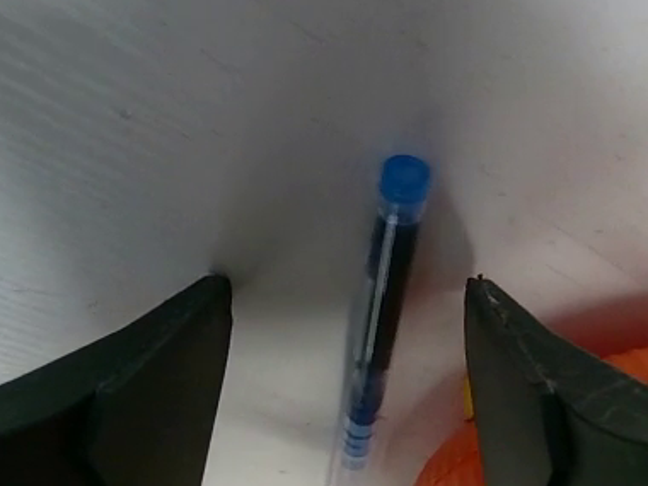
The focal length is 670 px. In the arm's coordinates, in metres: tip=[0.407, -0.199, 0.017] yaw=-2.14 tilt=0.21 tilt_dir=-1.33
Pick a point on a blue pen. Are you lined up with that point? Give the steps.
Blue pen: pixel (406, 174)
Spot straight below the gripper: (343, 279)
Error right in the image ≈ 0.014 m
Error up in the image ≈ 0.032 m
Image right, in the arm's axes = (cos(yaw), sin(yaw)) = (cos(-2.14), sin(-2.14)) = (-0.539, -0.842)
Image up, in the arm's axes = (-sin(yaw), cos(yaw)) = (0.842, -0.539)
Move = error right × image right + error up × image up = 0.014 × (-0.539, -0.842) + 0.032 × (0.842, -0.539) = (0.019, -0.029) m
Target = tip + move = (0.407, -0.199) + (0.019, -0.029) = (0.426, -0.228) m
Distance to move = √(0.019² + (-0.029)²) = 0.035 m
Lined up (within 0.02 m)? 0.035 ≥ 0.02, so no
